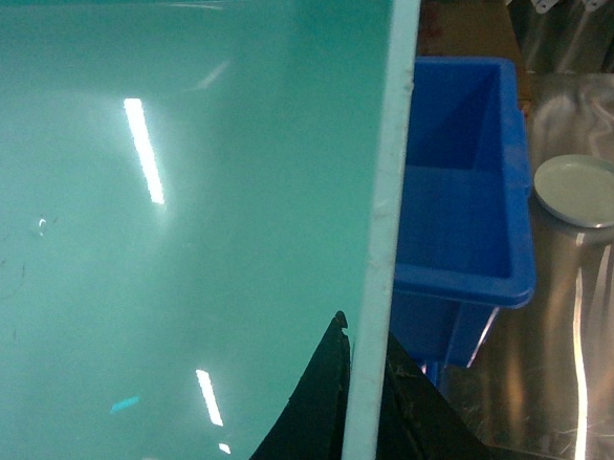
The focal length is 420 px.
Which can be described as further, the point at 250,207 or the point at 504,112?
the point at 504,112

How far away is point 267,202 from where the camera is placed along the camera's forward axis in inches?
6.48

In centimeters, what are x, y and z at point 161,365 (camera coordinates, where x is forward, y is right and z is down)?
(16.4, -5.6, 5.3)

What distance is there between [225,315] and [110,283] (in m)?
0.055

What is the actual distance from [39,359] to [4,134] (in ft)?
0.353

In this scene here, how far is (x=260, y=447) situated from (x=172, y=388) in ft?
0.360

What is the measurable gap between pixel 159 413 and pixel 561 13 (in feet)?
4.028

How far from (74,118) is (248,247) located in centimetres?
10.7

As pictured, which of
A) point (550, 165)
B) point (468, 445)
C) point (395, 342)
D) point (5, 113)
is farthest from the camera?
point (550, 165)

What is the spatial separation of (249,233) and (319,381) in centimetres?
9.6

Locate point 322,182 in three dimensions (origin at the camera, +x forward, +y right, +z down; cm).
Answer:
(15.9, 0.6, -1.8)

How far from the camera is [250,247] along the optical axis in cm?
16.3

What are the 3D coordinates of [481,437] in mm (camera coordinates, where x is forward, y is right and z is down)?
(500, 212, 254)

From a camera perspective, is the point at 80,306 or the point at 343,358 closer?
the point at 343,358

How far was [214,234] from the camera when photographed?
0.553ft

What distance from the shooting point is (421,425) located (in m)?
0.066

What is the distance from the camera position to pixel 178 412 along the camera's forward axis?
0.515 feet

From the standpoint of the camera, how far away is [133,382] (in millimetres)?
165

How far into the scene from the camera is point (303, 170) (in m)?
0.162

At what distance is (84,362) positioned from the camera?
0.566ft

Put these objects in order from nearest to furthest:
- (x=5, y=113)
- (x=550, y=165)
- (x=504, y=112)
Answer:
(x=5, y=113) → (x=504, y=112) → (x=550, y=165)

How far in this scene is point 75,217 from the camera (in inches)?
7.37

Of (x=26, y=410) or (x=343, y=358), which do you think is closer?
(x=343, y=358)
